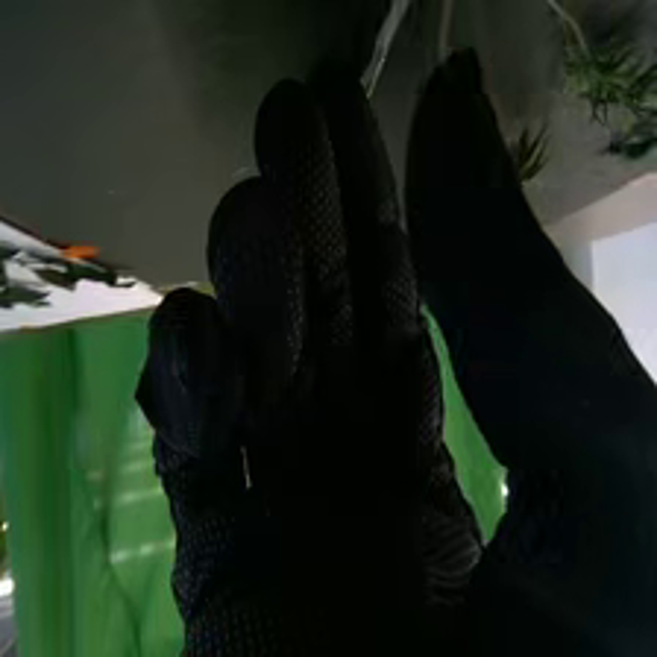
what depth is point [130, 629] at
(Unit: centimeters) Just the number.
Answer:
126.0
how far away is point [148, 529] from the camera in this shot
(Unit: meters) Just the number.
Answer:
1.283
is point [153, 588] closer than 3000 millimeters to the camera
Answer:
yes
